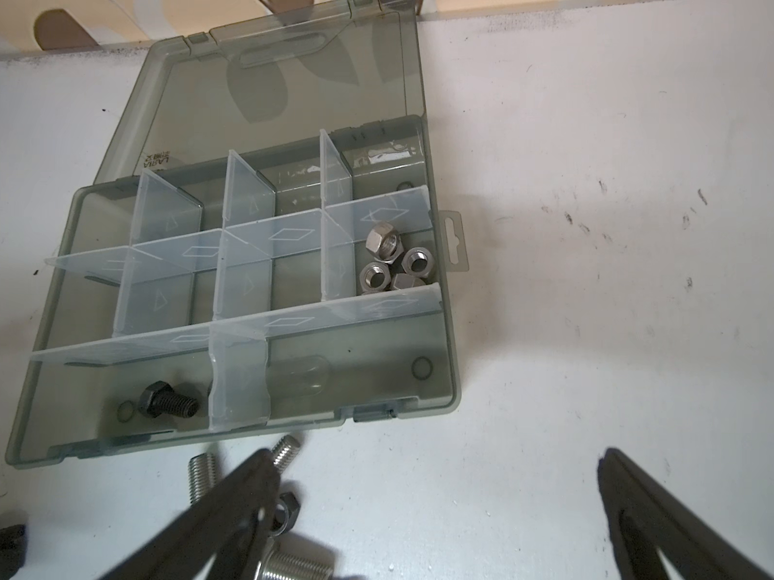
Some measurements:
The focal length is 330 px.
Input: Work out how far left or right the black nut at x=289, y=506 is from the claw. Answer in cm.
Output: Left 9.6 centimetres
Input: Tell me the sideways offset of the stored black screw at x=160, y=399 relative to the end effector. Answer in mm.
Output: Left 205 millimetres
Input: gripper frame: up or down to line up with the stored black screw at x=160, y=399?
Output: Down
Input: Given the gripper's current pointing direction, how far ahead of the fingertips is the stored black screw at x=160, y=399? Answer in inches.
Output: 4.7 inches
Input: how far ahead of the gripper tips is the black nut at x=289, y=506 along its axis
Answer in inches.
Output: 2.8 inches
